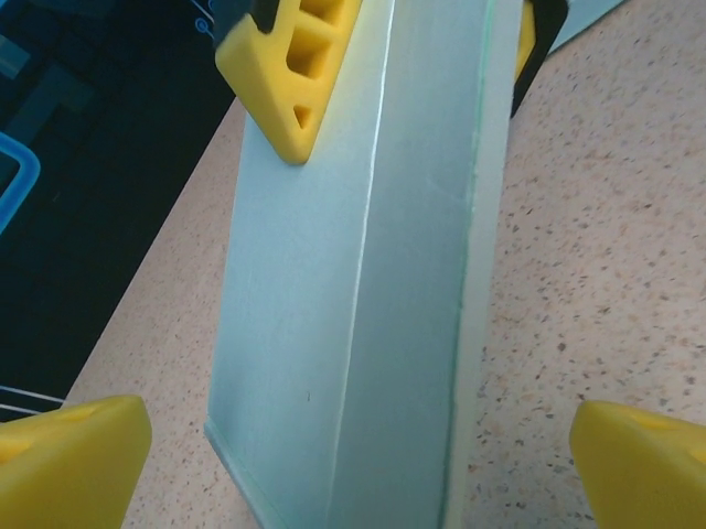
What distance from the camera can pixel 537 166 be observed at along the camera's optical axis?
0.244 metres

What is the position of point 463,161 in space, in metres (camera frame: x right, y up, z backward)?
(0.017, 0.015, -0.064)

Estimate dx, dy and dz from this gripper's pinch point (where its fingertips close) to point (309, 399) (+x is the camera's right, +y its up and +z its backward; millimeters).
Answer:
(-12, 2, -8)

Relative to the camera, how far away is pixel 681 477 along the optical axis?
0.063m

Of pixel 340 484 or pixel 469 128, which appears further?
pixel 340 484

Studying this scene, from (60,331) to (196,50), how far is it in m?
0.396

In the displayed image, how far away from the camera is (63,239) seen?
1.604ft

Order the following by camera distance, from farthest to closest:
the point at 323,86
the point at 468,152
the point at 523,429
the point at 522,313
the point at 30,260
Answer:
the point at 30,260
the point at 522,313
the point at 523,429
the point at 323,86
the point at 468,152

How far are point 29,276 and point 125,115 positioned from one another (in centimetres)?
21.7

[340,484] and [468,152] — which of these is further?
[340,484]

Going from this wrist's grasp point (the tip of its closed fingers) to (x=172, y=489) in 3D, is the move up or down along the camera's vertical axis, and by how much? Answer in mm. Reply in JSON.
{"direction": "down", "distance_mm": 131}

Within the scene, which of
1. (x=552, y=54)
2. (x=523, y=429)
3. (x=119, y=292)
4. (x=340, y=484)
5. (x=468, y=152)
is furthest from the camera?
(x=119, y=292)

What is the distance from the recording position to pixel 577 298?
19.7 centimetres

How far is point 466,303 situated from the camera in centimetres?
6.1

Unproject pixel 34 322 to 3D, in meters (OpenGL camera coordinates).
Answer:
(-0.358, -0.066, -0.477)

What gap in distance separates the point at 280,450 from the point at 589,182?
0.654 feet

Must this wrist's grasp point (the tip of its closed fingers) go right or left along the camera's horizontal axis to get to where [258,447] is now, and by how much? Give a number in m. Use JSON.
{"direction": "left", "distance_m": 0.028}

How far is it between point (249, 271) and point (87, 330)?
46.9cm

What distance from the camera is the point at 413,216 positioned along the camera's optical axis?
74 millimetres

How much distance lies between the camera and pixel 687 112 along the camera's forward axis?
204 mm

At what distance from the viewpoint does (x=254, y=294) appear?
0.468 feet

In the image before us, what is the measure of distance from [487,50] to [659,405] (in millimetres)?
161

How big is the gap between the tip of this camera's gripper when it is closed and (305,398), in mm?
16

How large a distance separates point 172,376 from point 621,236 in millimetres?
358

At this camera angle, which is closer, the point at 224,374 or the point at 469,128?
the point at 469,128

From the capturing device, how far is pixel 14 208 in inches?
17.95

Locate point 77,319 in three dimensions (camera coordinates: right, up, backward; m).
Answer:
(-0.327, -0.066, -0.506)
